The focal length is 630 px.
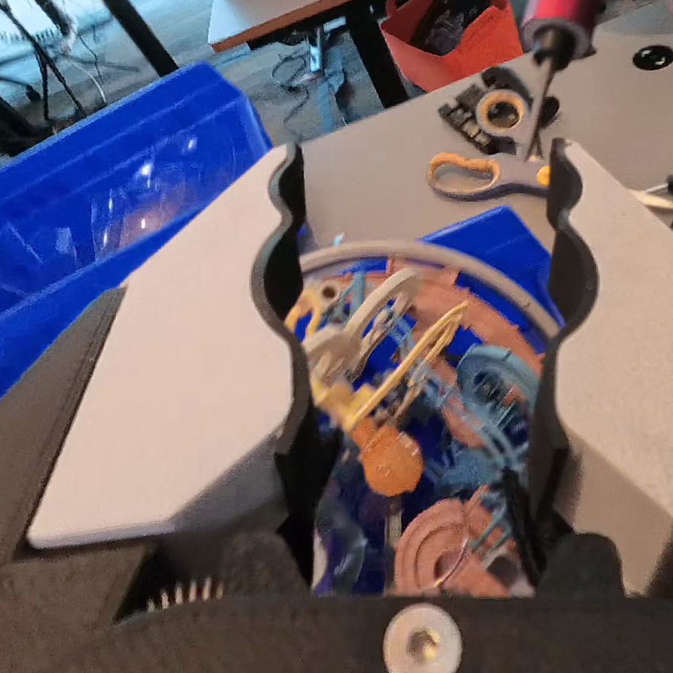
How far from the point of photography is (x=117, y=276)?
0.478 m

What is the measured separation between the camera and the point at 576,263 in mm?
94

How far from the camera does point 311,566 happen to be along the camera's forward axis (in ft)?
0.939

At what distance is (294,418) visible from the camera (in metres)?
0.077

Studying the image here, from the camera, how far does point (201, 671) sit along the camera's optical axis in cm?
5.6

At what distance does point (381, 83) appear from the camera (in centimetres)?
173.6

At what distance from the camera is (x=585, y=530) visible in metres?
0.073

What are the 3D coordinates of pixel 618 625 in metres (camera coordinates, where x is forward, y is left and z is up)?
(0.053, -0.023, -0.022)

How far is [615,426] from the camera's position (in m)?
0.071

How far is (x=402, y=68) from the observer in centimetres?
210.0
